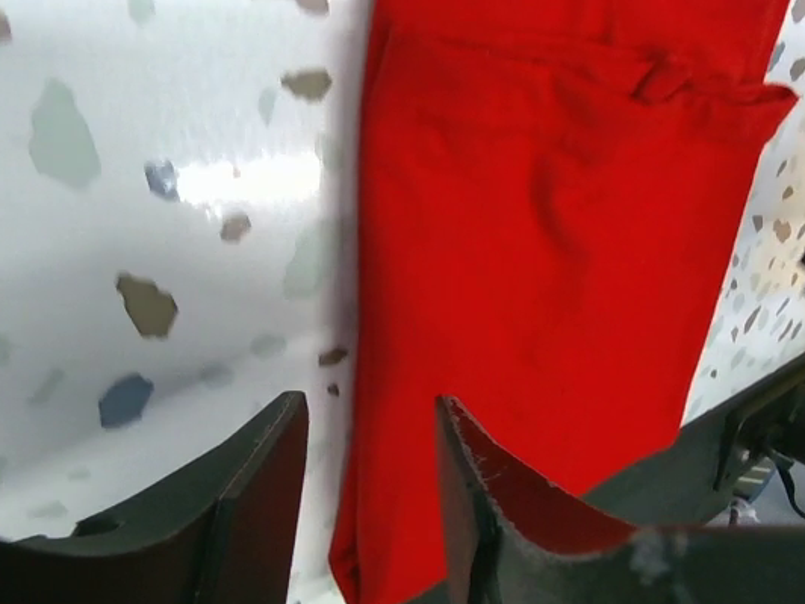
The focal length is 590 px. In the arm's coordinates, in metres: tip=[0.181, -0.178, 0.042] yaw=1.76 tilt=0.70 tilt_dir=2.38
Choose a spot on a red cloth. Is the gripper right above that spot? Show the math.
Red cloth: at (571, 114)
Spot straight below the gripper: (305, 343)
Gap right in the picture ≈ 0.087 m
Gap up in the picture ≈ 0.061 m
Picture right, in the arm's axes = (cos(yaw), sin(yaw)) = (cos(1.76), sin(1.76)) = (-0.188, 0.982)
Picture up, in the arm's axes = (-sin(yaw), cos(yaw)) = (-0.982, -0.188)
Move = gap right × picture right + gap up × picture up = 0.087 × (-0.188, 0.982) + 0.061 × (-0.982, -0.188) = (-0.076, 0.074) m
New position = tip + move = (0.181, -0.178) + (-0.076, 0.074) = (0.105, -0.104) m
Distance to move = √((-0.076)² + 0.074²) = 0.106 m
Lined up (within 0.02 m)? 0.106 ≥ 0.02, so no
